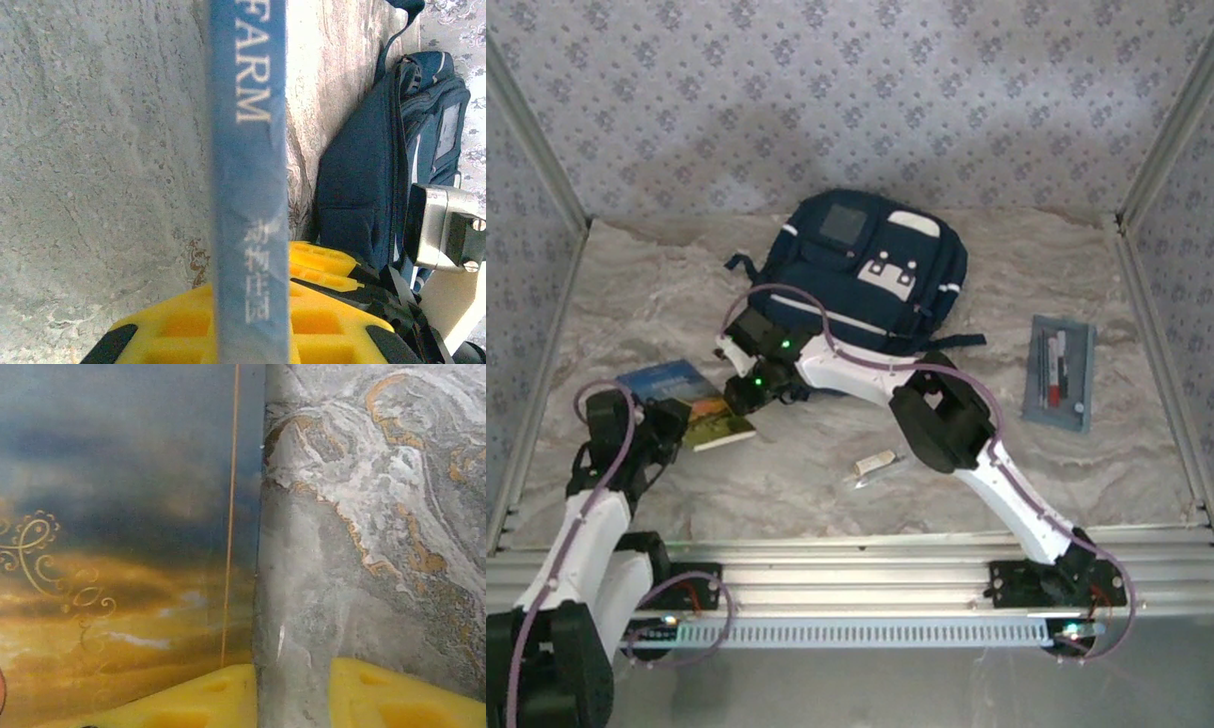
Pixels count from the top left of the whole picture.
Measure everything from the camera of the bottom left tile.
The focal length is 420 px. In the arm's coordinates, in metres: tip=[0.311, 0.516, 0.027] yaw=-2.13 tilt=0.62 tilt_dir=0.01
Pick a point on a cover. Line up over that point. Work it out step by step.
Cover: at (95, 502)
Spot straight below the gripper: (301, 675)
Offset right in the image ≈ -0.037 m
Offset up in the image ≈ 0.040 m
Image right, in the arm's axes = (cos(yaw), sin(yaw)) = (cos(-2.13), sin(-2.13)) = (-0.531, -0.848)
Image up, in the arm's axes = (-sin(yaw), cos(yaw)) = (0.848, -0.531)
Move = offset right × image right + offset up × image up = -0.037 × (-0.531, -0.848) + 0.040 × (0.848, -0.531) = (0.054, 0.010) m
Target = tip + move = (0.311, 0.516) + (0.054, 0.010) = (0.365, 0.526) m
Distance to move = √(0.054² + 0.010²) = 0.055 m
Lined up before the move (within 0.02 m)? 0.055 ≥ 0.02, so no
